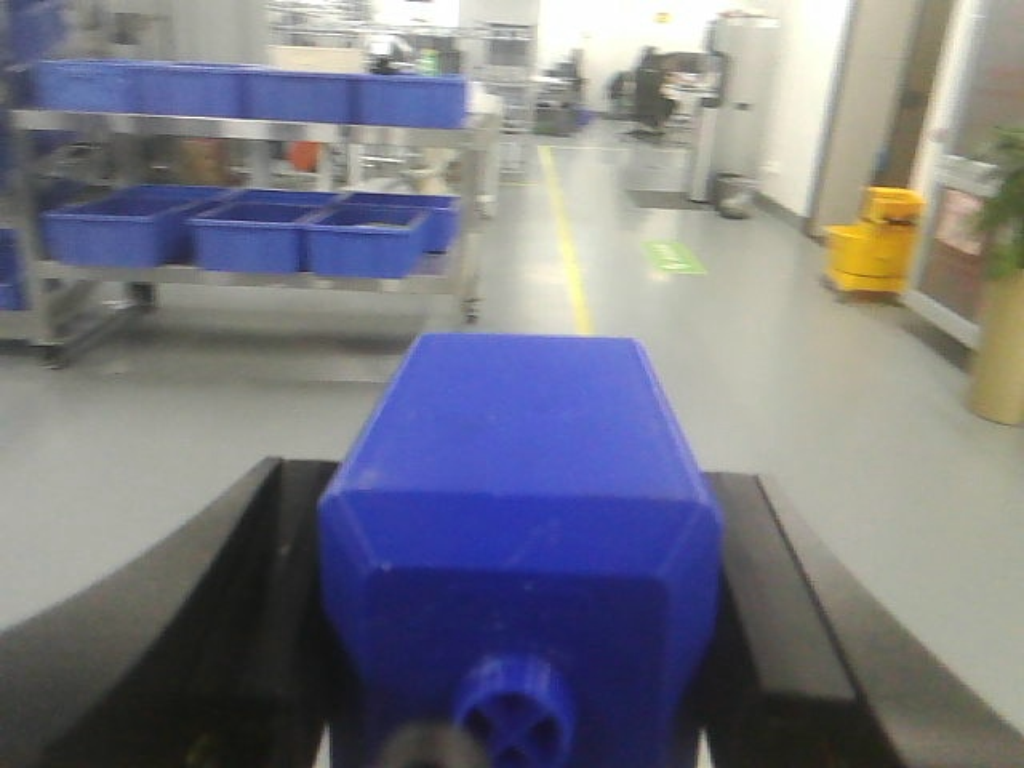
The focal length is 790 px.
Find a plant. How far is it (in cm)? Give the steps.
Pixel: (1000, 220)
Endpoints: (1000, 128), (1000, 277)
Size in the image = 277 - 128 = 149 px
Real size: about 44.2 cm
Depth = focal length * real size / size in the image = 790 * 44.2 / 149 = 234.3 cm
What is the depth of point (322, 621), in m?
0.089
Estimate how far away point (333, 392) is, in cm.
260.6
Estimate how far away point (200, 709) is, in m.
0.076
